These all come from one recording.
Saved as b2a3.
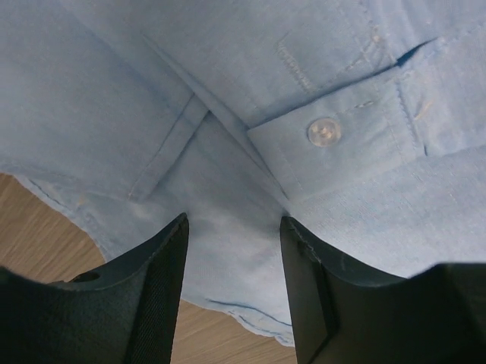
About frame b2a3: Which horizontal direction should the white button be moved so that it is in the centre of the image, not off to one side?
left
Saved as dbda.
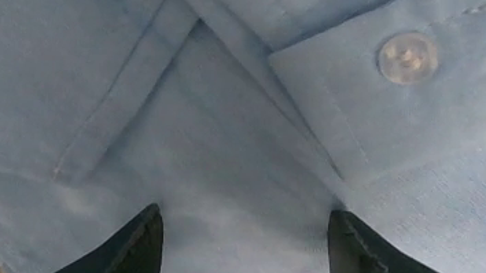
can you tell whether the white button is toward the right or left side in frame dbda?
right
